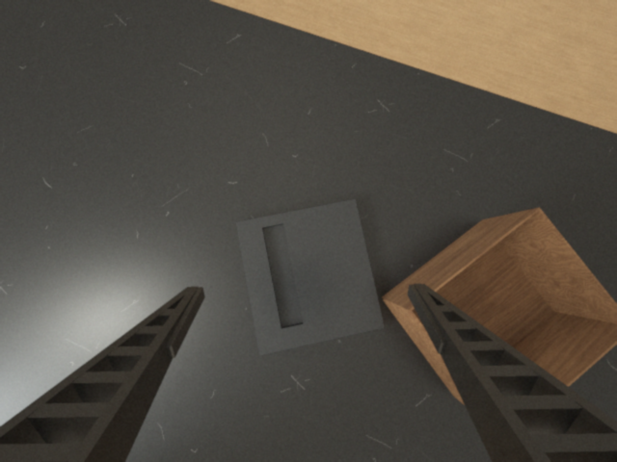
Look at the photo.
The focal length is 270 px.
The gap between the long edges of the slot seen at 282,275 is 0.023 m.
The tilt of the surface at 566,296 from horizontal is 90 deg.
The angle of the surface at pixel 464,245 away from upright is 0 deg.
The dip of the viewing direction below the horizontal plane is 83 deg.
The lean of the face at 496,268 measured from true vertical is 90 deg.
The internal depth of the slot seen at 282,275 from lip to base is 0.008 m.
